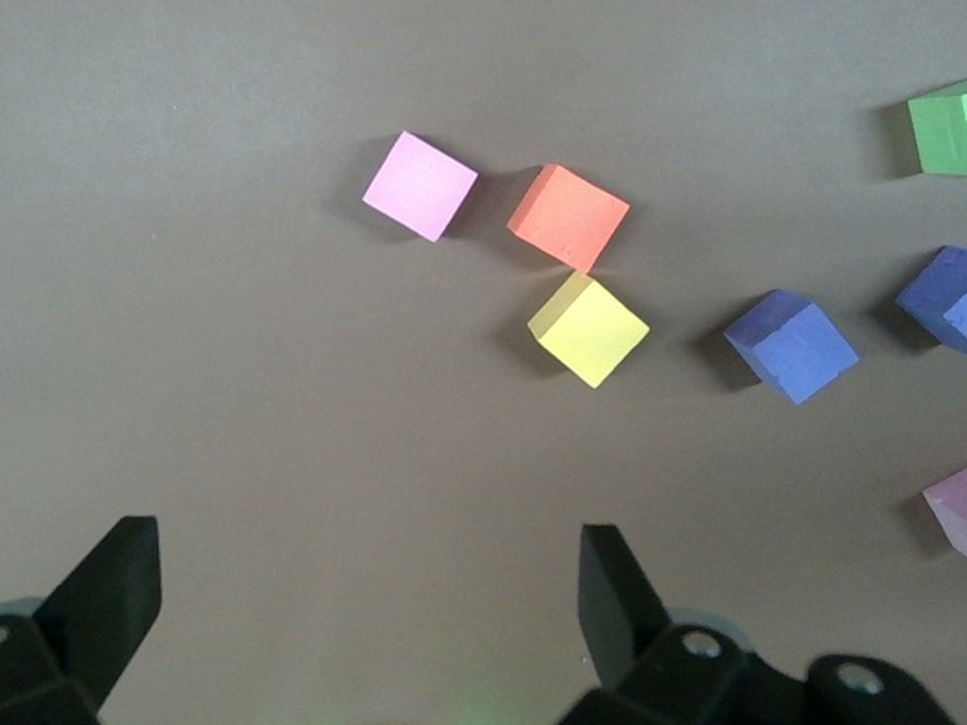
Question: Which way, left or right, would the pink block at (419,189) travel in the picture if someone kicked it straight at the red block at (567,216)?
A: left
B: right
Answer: B

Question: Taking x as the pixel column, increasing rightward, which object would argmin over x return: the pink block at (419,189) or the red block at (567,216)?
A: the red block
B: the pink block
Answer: B

